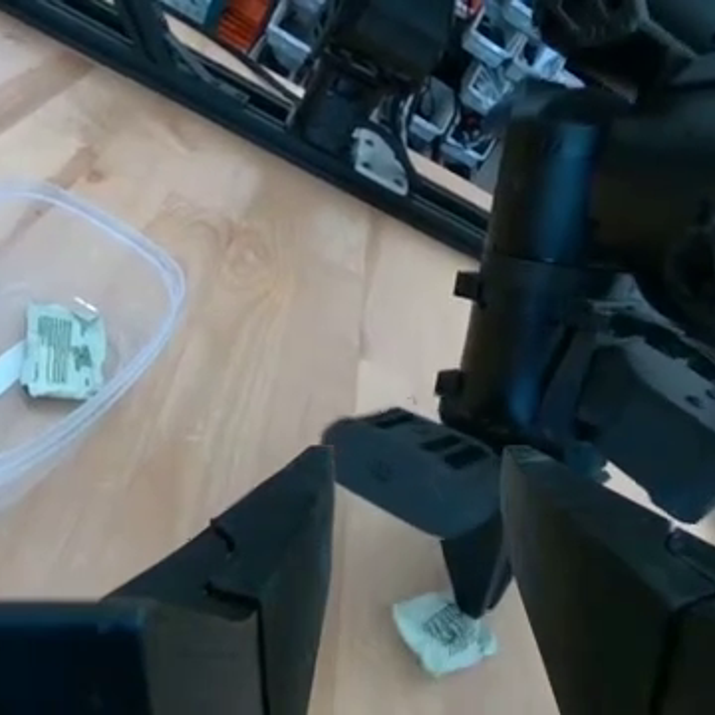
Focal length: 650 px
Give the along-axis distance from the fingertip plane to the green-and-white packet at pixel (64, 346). 15.6 cm.
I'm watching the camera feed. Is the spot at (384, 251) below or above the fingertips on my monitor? Above.
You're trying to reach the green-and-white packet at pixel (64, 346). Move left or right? Left.
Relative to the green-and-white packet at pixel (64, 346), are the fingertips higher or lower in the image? Lower.
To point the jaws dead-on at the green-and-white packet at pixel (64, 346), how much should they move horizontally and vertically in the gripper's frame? Left by 13.0 cm, down by 3.2 cm.
